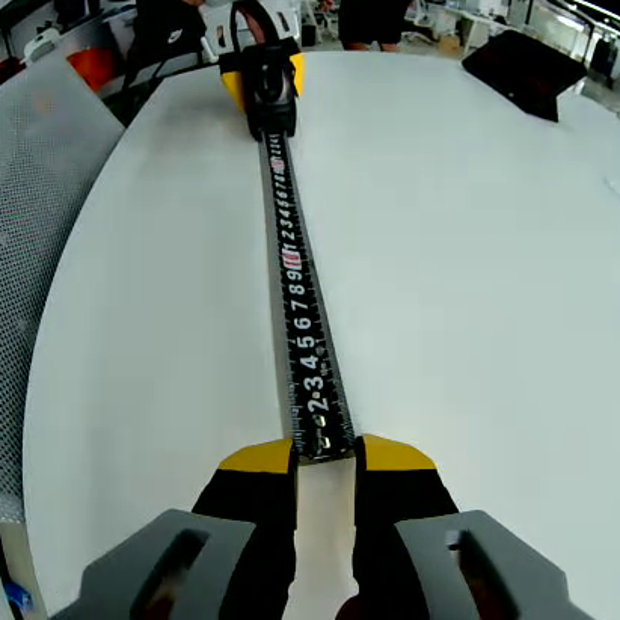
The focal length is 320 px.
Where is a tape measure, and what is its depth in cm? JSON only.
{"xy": [325, 435], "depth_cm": 11.6}
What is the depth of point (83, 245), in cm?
19.4
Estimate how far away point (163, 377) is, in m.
0.14
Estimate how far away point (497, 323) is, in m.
0.16
